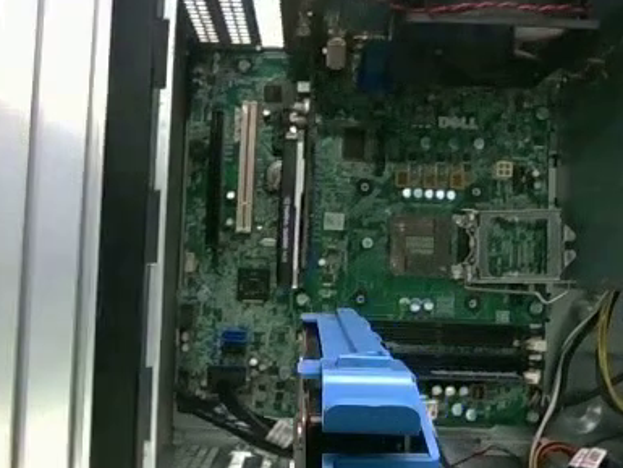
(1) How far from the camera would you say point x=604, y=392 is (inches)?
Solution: Its depth is about 15.7 inches.
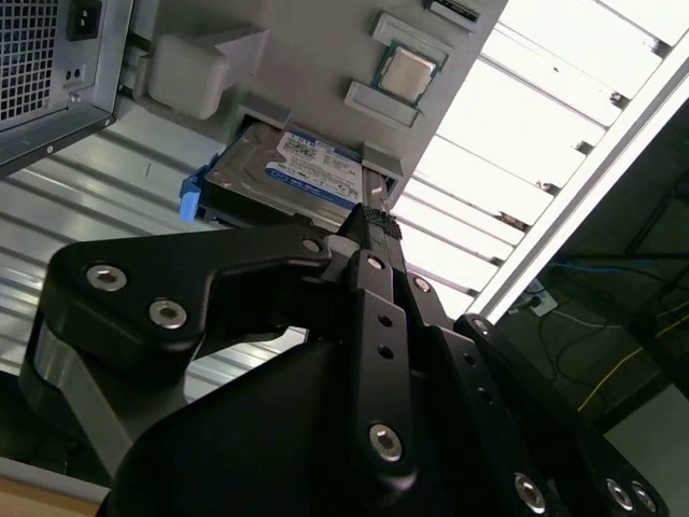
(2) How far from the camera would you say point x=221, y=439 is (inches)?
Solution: Its depth is about 2.4 inches.
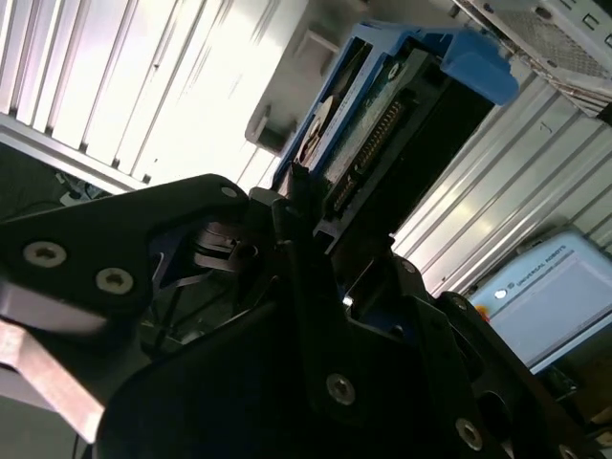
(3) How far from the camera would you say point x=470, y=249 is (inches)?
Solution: Its depth is about 21.5 inches.
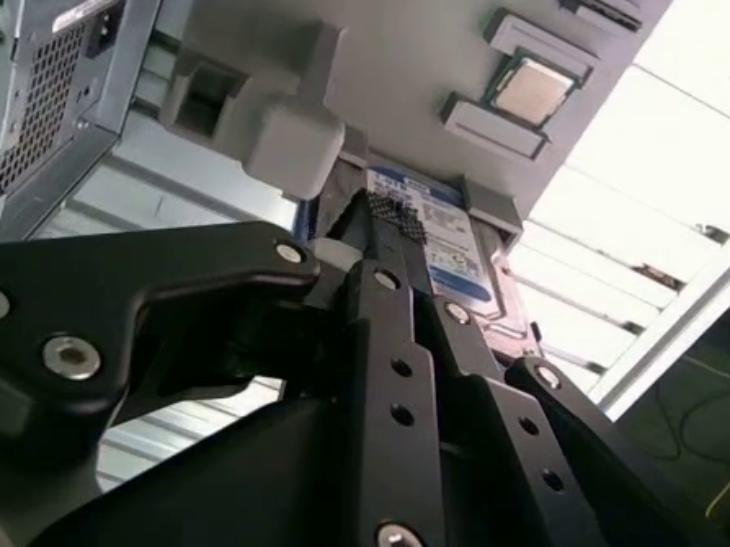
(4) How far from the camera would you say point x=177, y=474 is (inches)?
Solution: Its depth is about 2.7 inches.
